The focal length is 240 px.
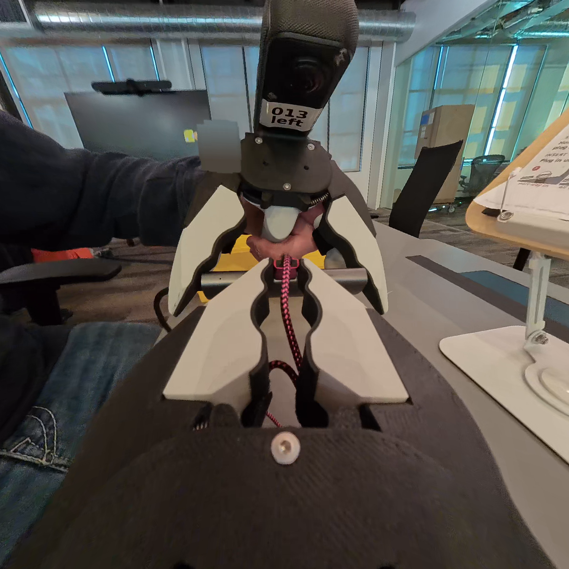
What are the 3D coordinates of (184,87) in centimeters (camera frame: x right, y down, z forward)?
(-161.5, -317.9, 385.4)

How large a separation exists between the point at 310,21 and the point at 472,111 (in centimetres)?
518.1

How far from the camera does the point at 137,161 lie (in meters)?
0.30

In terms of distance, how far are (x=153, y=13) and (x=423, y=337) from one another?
501.5 centimetres

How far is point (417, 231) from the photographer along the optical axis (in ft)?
3.67

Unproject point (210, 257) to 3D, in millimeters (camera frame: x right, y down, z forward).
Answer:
(-47, -17, 152)

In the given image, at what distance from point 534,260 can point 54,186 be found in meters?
0.55

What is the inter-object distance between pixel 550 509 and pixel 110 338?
0.51m

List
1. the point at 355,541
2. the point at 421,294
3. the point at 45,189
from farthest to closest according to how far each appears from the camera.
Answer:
1. the point at 421,294
2. the point at 45,189
3. the point at 355,541

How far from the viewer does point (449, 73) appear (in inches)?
169.15

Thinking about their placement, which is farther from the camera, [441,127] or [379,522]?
[441,127]

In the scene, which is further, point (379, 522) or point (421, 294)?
point (421, 294)

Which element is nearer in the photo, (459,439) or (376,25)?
(459,439)

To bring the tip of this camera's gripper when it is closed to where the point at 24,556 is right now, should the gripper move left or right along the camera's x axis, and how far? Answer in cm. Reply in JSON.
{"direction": "left", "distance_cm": 4.3}

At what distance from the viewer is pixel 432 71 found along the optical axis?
425.8cm

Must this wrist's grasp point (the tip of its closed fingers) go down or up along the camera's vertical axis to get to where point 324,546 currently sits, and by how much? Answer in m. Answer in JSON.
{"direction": "down", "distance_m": 0.057}

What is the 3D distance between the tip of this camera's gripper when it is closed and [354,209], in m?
0.07

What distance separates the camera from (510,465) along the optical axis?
0.20 meters

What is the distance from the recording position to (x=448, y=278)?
0.52 metres

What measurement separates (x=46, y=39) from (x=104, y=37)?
1.17 m

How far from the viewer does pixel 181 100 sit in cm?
304.2

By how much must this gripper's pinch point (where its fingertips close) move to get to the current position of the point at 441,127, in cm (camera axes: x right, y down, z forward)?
(243.4, -241.0, 354.4)

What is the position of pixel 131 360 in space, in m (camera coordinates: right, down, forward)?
(-0.229, 0.114, 0.356)

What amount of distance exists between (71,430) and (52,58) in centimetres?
606.3

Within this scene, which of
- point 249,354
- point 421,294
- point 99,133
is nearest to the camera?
point 249,354

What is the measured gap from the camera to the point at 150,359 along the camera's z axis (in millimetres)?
73

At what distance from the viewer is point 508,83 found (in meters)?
4.38
